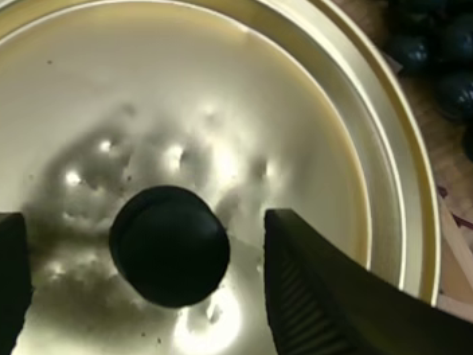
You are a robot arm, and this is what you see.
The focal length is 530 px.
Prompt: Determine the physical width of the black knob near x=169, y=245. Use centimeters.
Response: 2.8 cm

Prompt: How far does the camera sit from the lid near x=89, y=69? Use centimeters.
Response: 14.2 cm

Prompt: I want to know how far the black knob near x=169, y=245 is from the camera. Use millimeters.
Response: 113 mm

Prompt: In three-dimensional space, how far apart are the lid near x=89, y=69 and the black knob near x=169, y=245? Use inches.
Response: 2.2 in

